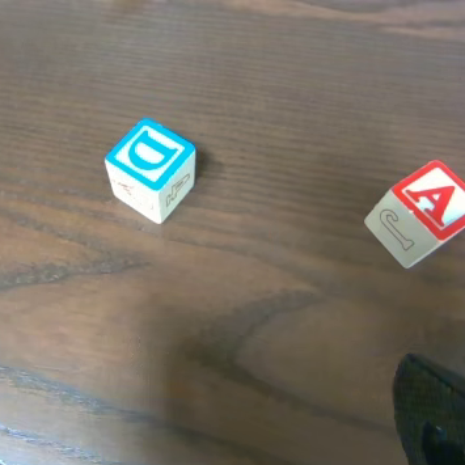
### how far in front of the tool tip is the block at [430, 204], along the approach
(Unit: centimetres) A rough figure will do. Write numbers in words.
nine centimetres

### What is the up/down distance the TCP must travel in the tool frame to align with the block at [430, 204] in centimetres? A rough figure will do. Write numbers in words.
one centimetre up

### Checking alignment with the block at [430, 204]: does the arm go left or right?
right

